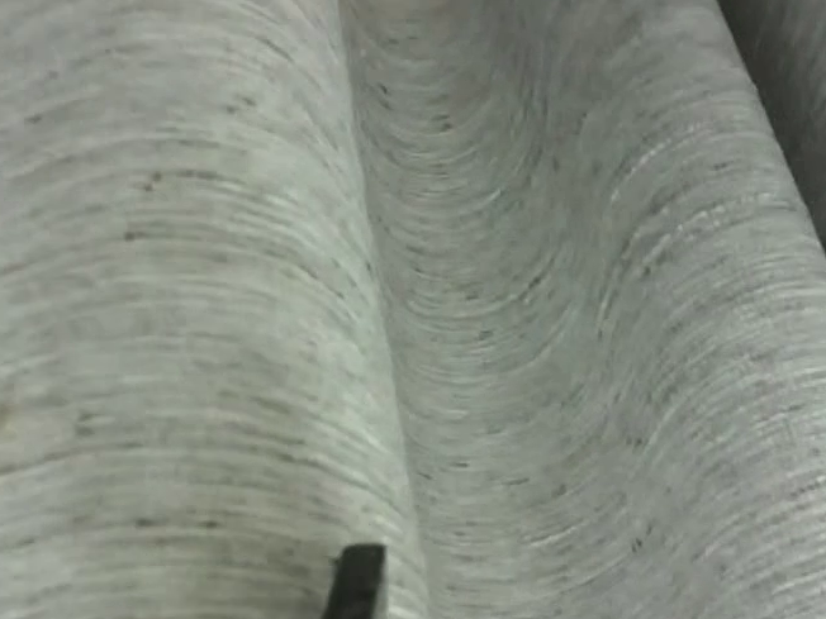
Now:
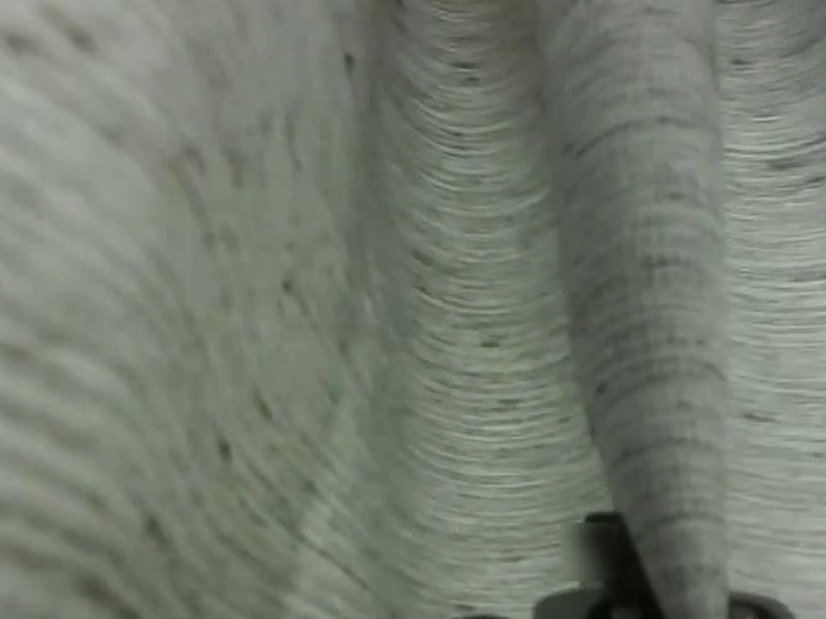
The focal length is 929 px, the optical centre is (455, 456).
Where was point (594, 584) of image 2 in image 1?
on the gripper
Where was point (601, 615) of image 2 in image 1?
on the gripper
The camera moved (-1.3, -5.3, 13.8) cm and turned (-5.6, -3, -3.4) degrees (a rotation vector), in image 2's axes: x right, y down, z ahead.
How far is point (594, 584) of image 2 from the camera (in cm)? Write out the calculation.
Match in image 1: it moves with the camera, so can't triangulate
Depth by eye ~ 14.9 cm
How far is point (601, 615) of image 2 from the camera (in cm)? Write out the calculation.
Match in image 1: it moves with the camera, so can't triangulate
Depth by eye ~ 12.8 cm
